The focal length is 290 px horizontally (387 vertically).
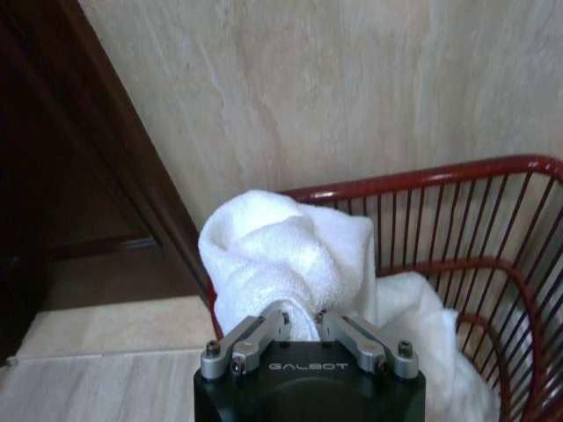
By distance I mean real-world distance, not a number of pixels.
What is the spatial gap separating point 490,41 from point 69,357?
108.5 centimetres

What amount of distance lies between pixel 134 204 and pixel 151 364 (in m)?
0.358

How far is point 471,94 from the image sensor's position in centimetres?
29.5

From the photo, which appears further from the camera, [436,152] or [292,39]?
[436,152]

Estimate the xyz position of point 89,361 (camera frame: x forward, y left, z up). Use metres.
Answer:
(0.802, 0.558, -0.314)

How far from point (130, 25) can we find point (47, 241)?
2.025 ft

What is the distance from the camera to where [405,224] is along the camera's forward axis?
0.382 meters

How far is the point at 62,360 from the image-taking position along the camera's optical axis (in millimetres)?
825

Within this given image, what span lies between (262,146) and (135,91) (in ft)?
0.485

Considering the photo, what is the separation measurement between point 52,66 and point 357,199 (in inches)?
18.21

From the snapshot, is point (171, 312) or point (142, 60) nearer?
point (142, 60)

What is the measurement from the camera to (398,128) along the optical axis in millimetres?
321

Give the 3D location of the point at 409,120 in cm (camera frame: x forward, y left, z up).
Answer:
(31.5, -13.8, 7.8)

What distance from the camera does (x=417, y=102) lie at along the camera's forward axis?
303mm

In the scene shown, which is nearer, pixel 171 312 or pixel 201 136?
pixel 201 136

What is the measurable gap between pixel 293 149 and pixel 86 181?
17.67 inches

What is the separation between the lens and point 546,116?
304mm

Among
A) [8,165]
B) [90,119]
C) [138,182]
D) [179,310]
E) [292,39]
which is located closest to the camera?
[292,39]

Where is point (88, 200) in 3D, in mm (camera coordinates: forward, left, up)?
(586, 409, 22)

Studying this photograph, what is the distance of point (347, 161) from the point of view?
35.1cm

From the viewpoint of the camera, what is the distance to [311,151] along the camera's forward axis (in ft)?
1.132

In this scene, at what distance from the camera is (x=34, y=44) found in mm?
398

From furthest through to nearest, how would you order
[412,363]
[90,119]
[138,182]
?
1. [90,119]
2. [138,182]
3. [412,363]
